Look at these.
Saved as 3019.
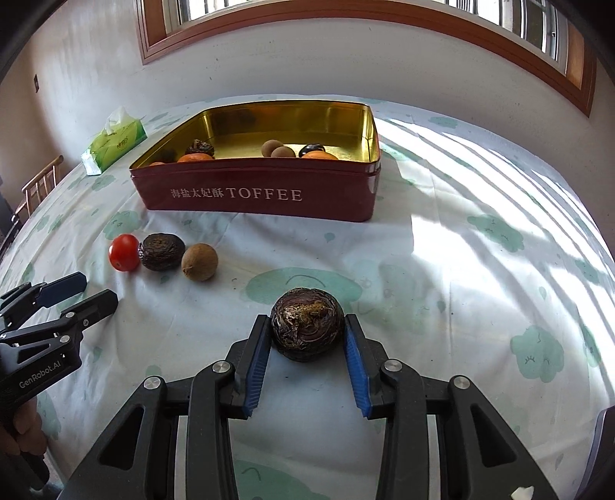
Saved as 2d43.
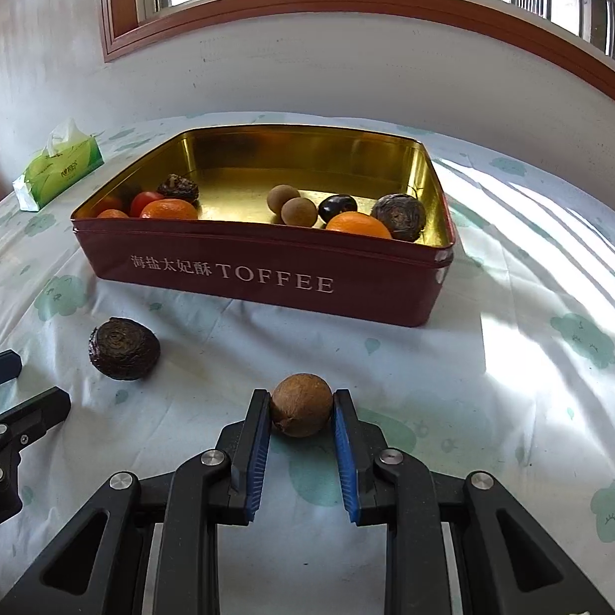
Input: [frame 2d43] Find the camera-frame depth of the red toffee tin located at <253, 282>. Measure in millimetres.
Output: Its depth is about 157 mm.
